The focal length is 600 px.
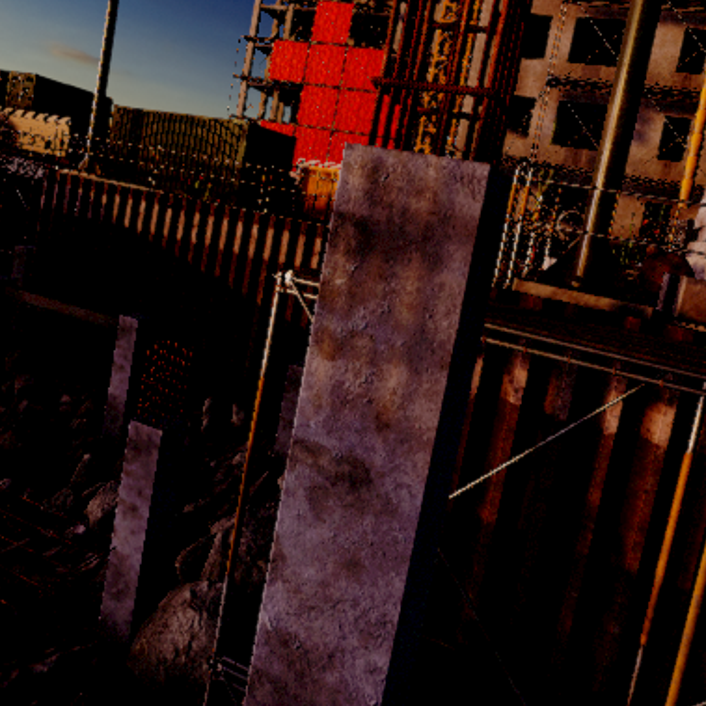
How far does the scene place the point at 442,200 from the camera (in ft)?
7.23

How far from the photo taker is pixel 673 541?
20.1 feet

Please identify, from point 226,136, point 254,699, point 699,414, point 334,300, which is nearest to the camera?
point 334,300

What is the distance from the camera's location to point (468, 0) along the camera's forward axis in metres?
2.11

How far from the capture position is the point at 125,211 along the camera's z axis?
1843 cm

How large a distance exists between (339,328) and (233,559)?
456cm

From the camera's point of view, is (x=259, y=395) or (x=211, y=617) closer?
(x=259, y=395)

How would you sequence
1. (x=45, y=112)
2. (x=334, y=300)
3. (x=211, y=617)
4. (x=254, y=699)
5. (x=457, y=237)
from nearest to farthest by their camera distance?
(x=457, y=237) < (x=334, y=300) < (x=254, y=699) < (x=211, y=617) < (x=45, y=112)

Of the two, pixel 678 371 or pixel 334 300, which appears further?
pixel 678 371

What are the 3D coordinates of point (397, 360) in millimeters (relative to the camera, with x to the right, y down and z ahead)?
(181, 18, 2374)

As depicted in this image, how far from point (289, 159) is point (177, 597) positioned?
13.9 m

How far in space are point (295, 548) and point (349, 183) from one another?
155cm

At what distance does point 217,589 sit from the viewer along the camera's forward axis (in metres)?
9.99

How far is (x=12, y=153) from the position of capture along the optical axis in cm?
3325

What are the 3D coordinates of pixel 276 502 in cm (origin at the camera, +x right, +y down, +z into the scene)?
(-167, 323, 1405)

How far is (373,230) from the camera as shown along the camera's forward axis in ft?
7.64

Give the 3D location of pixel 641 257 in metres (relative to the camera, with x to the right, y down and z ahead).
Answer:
(13.61, -4.51, 27.01)

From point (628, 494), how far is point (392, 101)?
552 cm

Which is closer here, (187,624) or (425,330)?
(425,330)

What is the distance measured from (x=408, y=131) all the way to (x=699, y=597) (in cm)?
437

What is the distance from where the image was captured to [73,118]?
39.2 meters

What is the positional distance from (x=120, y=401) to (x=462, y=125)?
21698 millimetres

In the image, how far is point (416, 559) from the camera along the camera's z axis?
8.45ft
